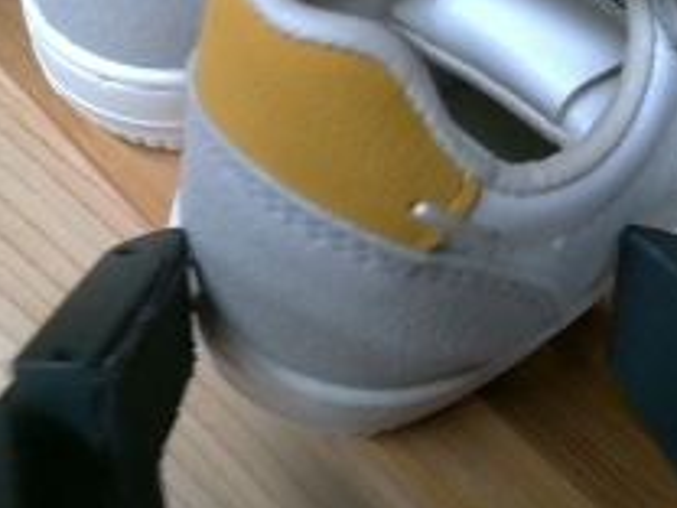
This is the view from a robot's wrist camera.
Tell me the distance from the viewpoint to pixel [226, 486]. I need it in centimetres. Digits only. 12.6
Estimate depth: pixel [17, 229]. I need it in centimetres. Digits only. 14.8
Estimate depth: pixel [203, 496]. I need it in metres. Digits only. 0.125
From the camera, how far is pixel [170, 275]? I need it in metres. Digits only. 0.087
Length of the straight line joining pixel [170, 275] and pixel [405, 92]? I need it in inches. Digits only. 1.4
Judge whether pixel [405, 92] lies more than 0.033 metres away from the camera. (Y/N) Y
